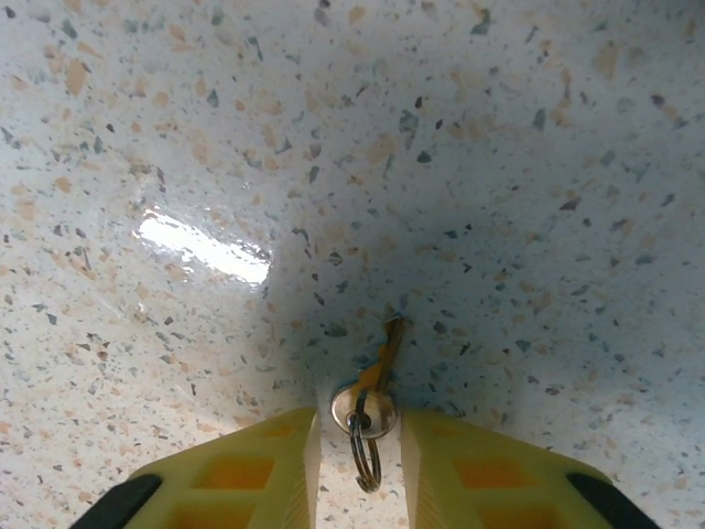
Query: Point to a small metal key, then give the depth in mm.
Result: (371, 386), 89 millimetres
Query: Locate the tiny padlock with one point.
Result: Tiny padlock not visible.
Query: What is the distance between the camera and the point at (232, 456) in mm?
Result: 71
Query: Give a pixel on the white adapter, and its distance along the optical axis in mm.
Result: White adapter not found.
